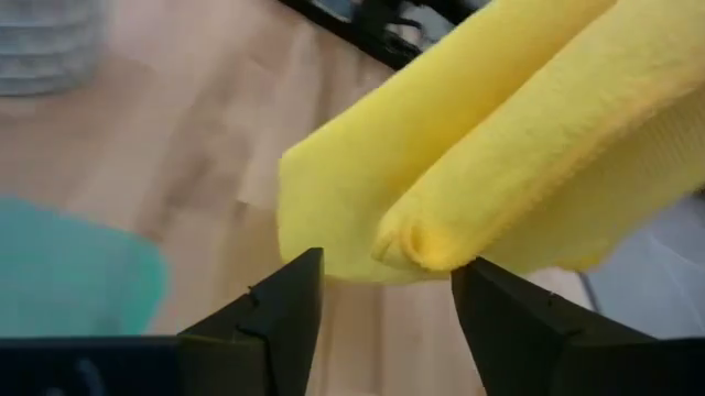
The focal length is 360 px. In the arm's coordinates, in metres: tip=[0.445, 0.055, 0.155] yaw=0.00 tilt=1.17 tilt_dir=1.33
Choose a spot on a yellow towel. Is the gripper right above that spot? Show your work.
Yellow towel: at (522, 144)
Spot straight below the gripper: (388, 263)
Offset right in the image ≈ 0.005 m
Offset up in the image ≈ 0.005 m
Image right, in the arm's axes = (cos(yaw), sin(yaw)) = (cos(0.00), sin(0.00)) = (1.000, 0.000)
Image up, in the arm's axes = (-sin(yaw), cos(yaw)) = (0.000, 1.000)
Move = offset right · image right + offset up · image up = 0.005 · (1.000, 0.000) + 0.005 · (0.000, 1.000) = (0.005, 0.005) m
Target = tip + move = (0.445, 0.055) + (0.005, 0.005) = (0.450, 0.060) m
Length of the move = √(0.005² + 0.005²) = 0.007 m
Lined up (within 0.02 m)? 0.007 < 0.02, so yes
